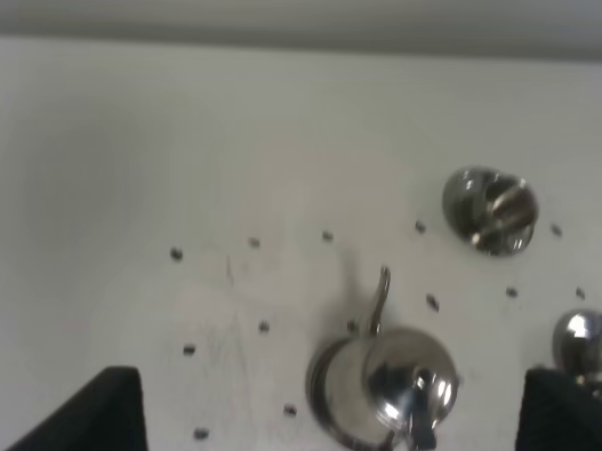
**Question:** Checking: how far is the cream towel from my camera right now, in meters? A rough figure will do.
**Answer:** This image doesn't seem to have a cream towel in it.

**Question:** which is deeper pixel [483, 58] or pixel [39, 127]
**Answer:** pixel [483, 58]

**Question:** Pixel [540, 95] is it farther from camera than pixel [203, 59]?
**Answer:** yes

